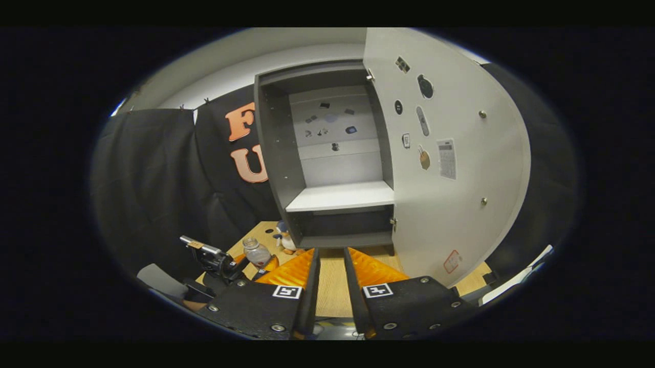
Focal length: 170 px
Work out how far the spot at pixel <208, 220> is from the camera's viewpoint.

1.062 metres.

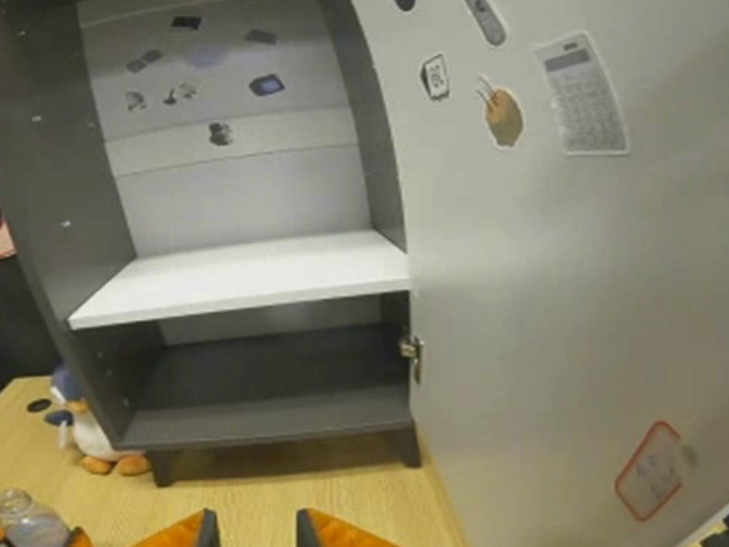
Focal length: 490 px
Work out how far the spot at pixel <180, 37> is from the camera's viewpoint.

0.671 metres.

